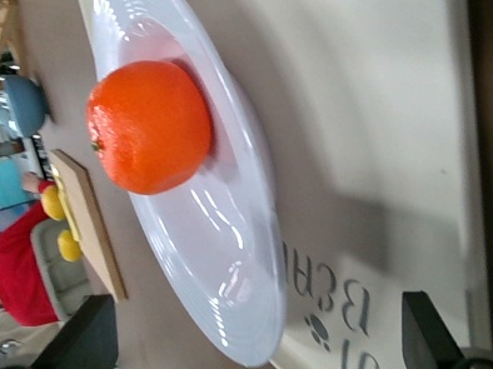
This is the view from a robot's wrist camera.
When the plate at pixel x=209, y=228 and the orange at pixel x=148, y=120 are compared by distance to the fingertips, the closer is the orange.
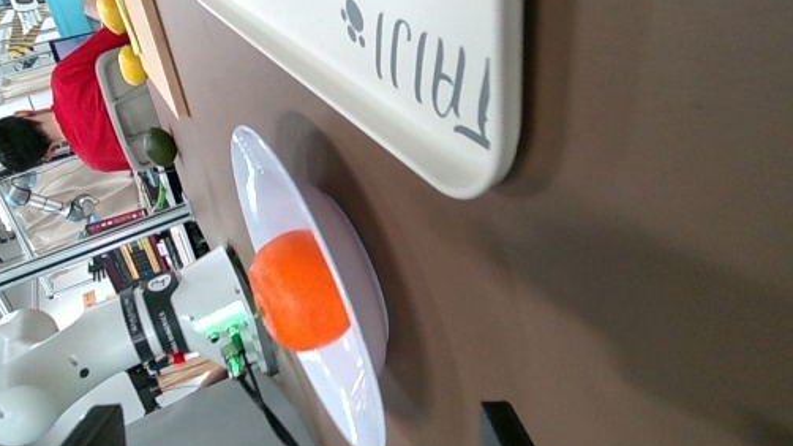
When the plate at pixel x=278, y=206 and the orange at pixel x=299, y=301 are compared by distance to the fingertips, the closer is the orange.
